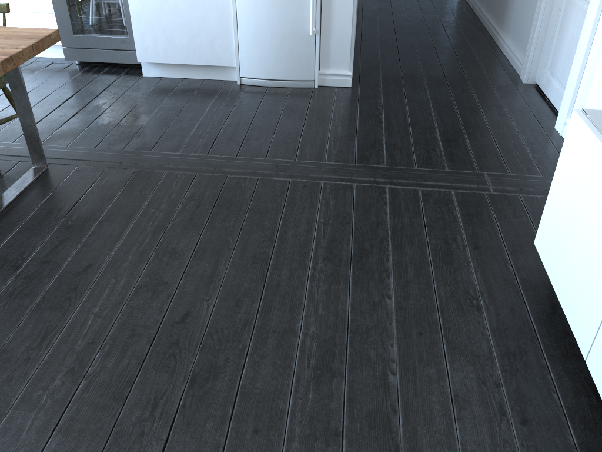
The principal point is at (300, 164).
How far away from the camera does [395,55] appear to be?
4662 mm

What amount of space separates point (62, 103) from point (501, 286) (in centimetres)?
311

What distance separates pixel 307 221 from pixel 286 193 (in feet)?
0.88

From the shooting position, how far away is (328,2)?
3.70m

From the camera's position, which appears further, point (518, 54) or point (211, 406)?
point (518, 54)

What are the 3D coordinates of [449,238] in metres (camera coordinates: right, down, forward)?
(0.68, 0.34, 2.39)

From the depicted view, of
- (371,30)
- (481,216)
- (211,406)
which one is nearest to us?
(211,406)

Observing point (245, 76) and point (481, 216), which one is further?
point (245, 76)

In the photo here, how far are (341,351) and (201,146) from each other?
1686 mm

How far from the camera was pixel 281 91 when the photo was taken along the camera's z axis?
390 centimetres

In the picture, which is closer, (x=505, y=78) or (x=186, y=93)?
(x=186, y=93)

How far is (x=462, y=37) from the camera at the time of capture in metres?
5.13

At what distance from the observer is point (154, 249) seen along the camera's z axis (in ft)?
7.57

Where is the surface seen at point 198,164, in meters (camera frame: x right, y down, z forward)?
(-0.58, 0.00, 2.94)

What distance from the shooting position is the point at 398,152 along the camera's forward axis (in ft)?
10.1

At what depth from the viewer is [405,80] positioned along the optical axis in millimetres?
4122

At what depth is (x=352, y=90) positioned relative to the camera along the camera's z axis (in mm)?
3933

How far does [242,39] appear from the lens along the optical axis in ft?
12.6

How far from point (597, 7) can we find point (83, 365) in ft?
10.1

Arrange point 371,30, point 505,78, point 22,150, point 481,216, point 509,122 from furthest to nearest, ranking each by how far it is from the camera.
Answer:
point 371,30 → point 505,78 → point 509,122 → point 22,150 → point 481,216

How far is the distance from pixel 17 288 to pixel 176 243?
649mm

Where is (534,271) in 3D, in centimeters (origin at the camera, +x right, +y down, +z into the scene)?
(99, 45, 220)

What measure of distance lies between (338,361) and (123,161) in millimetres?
1781
